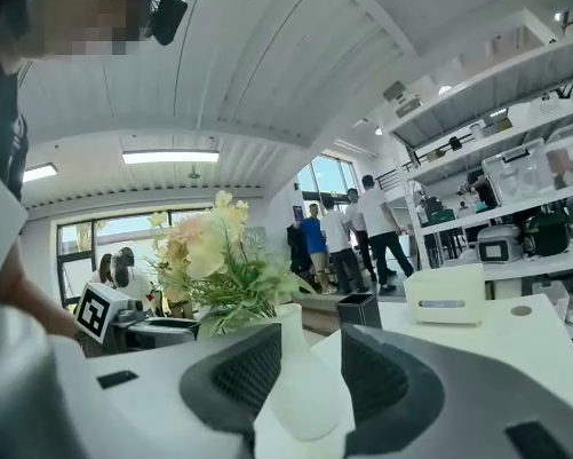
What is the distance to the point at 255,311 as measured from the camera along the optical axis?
0.604ft

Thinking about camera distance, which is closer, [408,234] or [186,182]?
[186,182]

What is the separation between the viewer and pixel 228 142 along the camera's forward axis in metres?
2.40

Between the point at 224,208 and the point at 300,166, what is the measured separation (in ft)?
9.51

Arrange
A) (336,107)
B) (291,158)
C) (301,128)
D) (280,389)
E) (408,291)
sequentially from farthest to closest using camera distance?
(291,158)
(301,128)
(336,107)
(408,291)
(280,389)

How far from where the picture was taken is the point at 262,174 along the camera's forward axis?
348.5 centimetres

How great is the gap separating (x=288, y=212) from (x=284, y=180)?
104.7 centimetres

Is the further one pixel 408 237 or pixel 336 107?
pixel 408 237

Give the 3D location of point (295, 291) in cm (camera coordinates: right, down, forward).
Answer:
(0.9, 7.0, 18.7)

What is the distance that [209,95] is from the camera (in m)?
1.56

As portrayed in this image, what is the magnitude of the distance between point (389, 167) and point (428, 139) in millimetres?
5844

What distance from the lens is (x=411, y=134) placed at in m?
1.17

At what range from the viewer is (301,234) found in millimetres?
3720

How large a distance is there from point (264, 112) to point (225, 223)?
2.35 m

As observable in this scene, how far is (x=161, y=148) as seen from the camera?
2.12 meters

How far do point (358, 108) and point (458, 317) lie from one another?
2.38 metres

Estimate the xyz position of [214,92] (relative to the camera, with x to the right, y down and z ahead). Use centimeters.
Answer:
(-79.8, -145.6, 154.0)

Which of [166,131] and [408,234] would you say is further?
[408,234]

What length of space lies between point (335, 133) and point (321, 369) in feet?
8.58

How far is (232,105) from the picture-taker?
178.4 cm

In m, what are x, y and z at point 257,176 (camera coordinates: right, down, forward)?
(-0.601, -1.090, 3.533)

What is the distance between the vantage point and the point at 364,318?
1.192 ft

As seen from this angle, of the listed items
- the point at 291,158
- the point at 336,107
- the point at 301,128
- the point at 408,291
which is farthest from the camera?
the point at 291,158
